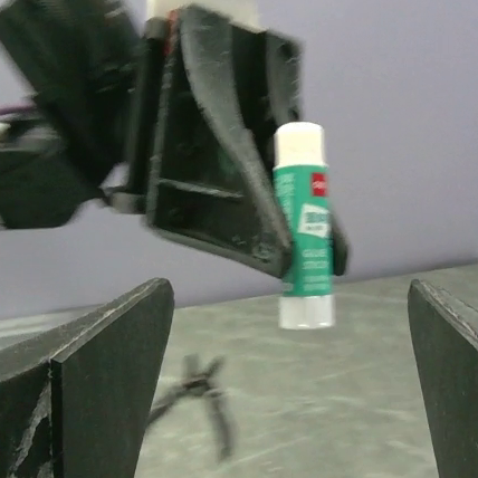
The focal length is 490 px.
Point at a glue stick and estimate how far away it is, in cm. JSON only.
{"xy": [305, 294], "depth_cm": 17.4}
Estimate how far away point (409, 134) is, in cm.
78.2
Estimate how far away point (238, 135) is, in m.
0.196
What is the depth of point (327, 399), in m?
0.681
